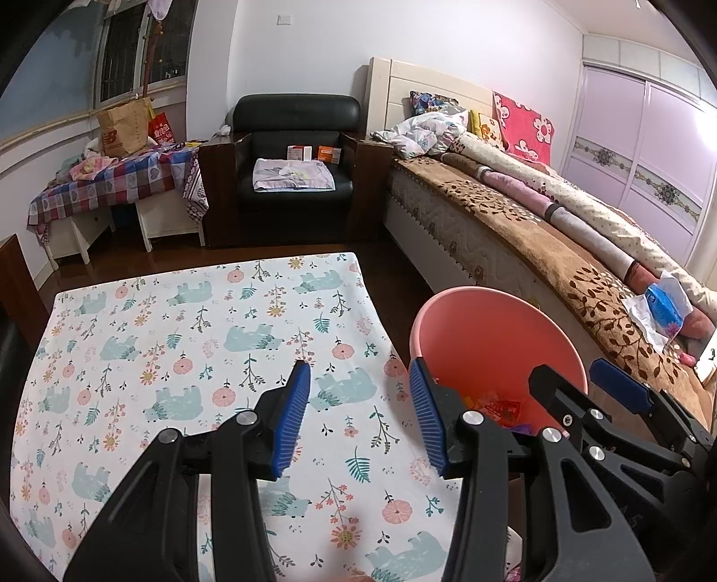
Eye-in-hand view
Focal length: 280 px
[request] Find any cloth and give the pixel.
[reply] column 179, row 340
